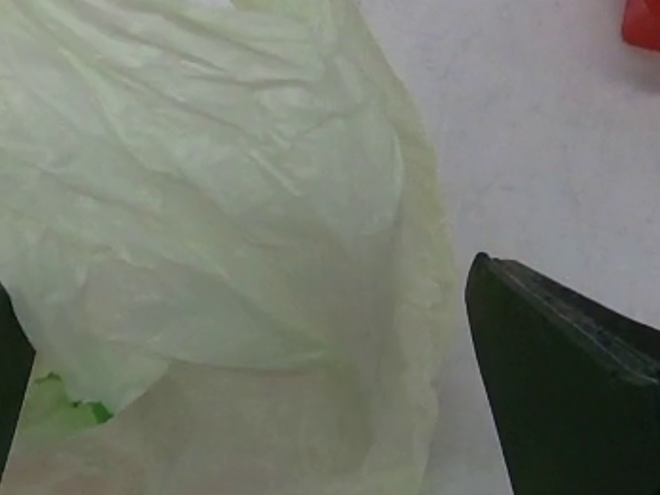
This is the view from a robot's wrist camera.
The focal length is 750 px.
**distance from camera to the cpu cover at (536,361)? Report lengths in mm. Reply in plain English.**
The camera can't see the cpu cover from here.

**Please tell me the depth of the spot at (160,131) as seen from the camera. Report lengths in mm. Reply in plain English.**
I'd estimate 128mm.

